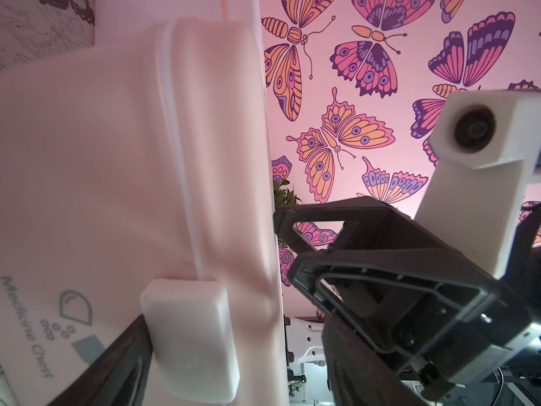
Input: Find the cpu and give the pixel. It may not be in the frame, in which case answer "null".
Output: null
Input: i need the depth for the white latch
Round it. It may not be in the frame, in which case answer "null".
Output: ~0.08 m
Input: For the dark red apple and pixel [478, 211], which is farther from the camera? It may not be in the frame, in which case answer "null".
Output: null
